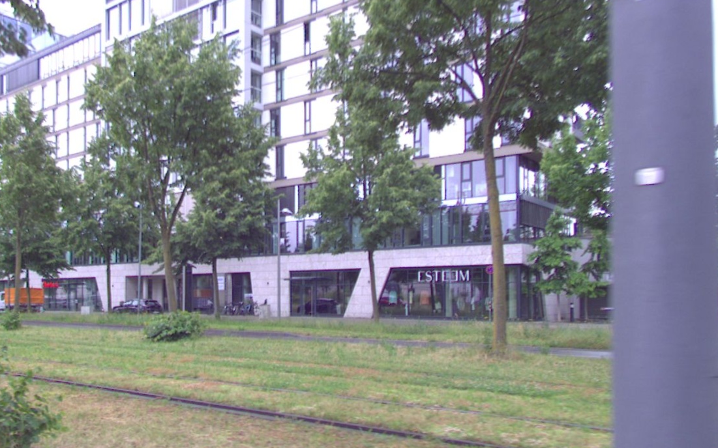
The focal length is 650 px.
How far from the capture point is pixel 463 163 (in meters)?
42.3

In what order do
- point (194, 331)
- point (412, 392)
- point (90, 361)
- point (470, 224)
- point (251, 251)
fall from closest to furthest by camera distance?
1. point (412, 392)
2. point (90, 361)
3. point (194, 331)
4. point (251, 251)
5. point (470, 224)

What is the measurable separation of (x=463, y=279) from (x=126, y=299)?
33.6 metres

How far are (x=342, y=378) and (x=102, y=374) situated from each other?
4598 mm

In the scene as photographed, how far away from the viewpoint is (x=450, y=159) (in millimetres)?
42652

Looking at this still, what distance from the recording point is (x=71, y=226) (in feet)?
124

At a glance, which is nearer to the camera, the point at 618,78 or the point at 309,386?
the point at 618,78

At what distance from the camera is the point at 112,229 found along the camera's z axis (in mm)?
37970

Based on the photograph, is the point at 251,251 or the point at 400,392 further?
the point at 251,251

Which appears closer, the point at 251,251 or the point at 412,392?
the point at 412,392

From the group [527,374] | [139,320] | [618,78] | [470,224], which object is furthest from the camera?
[470,224]

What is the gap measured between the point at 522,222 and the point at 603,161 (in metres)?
17.7

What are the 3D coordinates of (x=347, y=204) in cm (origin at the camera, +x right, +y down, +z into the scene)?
(-52, -83, 2839)

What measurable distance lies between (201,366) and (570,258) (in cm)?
3016

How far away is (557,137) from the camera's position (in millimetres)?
17804

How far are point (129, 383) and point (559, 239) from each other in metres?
33.3

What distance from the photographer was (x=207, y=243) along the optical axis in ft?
104

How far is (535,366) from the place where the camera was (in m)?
13.4

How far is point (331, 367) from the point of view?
13.3 m

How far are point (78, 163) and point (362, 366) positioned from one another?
196 ft

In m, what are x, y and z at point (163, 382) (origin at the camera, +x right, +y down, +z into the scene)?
(-3.32, 2.62, 10.60)

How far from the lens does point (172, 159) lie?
18492 millimetres

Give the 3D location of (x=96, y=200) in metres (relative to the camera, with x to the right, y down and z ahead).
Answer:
(-8.73, -0.83, 20.79)
